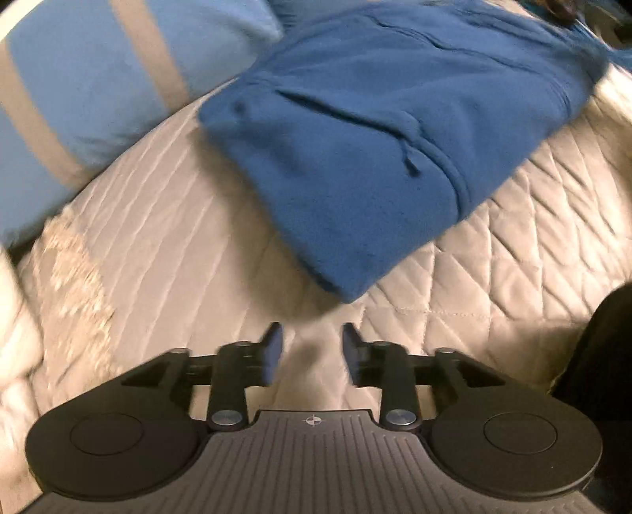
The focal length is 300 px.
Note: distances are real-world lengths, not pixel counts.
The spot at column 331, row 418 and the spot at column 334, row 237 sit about 4.2in from each other.
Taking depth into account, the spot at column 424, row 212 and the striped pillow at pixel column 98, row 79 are 15.7in apart.
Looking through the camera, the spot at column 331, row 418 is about 2.4in away.
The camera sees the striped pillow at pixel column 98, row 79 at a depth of 9.1in.
